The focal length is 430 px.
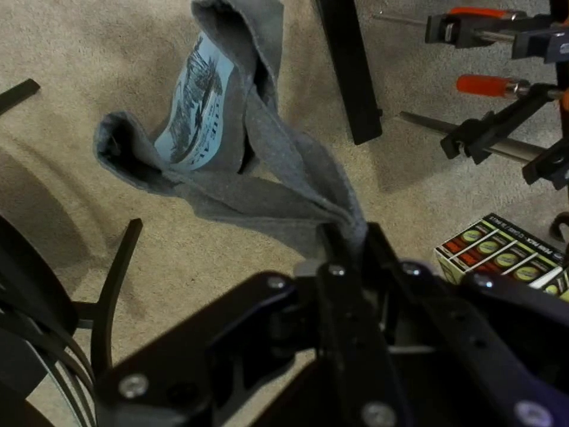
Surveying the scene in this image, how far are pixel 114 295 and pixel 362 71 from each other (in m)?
0.762

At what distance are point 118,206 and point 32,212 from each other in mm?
201

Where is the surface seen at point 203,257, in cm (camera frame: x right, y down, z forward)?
(-23.5, 12.5, 124.1)

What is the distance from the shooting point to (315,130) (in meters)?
1.165

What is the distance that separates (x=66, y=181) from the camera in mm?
1058

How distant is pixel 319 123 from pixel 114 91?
0.516m

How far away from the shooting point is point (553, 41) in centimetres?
31.9

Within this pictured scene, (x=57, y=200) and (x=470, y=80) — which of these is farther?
(x=57, y=200)

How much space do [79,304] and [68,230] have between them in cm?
38.1

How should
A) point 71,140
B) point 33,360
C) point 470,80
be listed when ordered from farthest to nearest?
point 71,140
point 33,360
point 470,80

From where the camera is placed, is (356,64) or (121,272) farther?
(356,64)

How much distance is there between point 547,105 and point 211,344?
1.507m

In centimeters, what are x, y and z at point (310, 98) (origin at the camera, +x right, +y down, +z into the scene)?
(6.8, -29.8, 112.5)

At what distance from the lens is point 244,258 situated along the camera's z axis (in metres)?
1.279

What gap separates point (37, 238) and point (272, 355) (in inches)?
45.48

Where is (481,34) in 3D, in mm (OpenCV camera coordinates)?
(157, -144, 352)

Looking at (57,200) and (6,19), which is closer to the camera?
(6,19)

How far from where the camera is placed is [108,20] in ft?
3.084

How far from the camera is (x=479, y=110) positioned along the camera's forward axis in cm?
126.8

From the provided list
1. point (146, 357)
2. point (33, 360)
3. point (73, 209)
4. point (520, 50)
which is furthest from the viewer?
point (73, 209)

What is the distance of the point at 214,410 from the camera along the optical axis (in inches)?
3.51

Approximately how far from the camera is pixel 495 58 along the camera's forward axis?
121.4 cm

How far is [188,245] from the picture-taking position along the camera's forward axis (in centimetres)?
121.5
